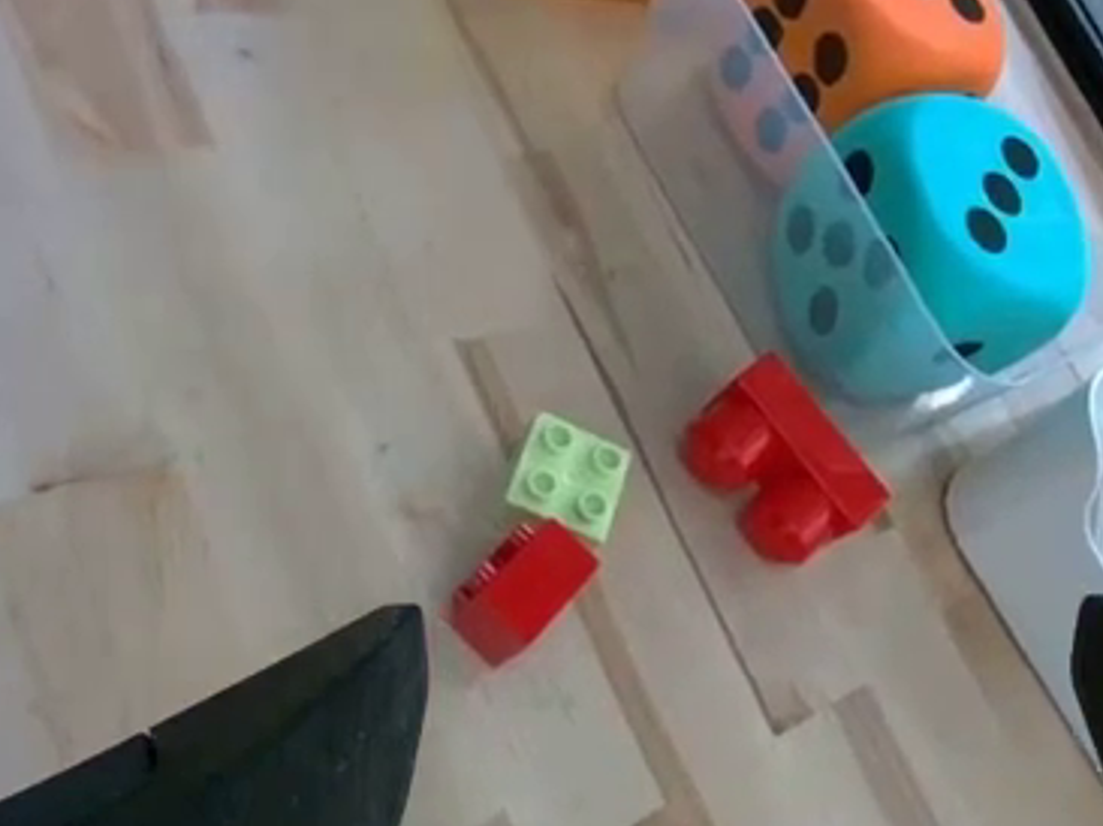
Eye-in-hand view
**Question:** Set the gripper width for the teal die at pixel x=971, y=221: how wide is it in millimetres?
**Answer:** 108

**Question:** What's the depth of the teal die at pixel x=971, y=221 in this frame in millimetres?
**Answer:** 311

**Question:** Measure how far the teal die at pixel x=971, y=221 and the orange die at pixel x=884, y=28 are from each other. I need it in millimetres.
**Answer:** 77

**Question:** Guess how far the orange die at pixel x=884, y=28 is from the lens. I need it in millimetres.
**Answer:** 330

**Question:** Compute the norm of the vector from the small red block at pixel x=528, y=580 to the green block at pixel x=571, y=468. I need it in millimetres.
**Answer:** 43

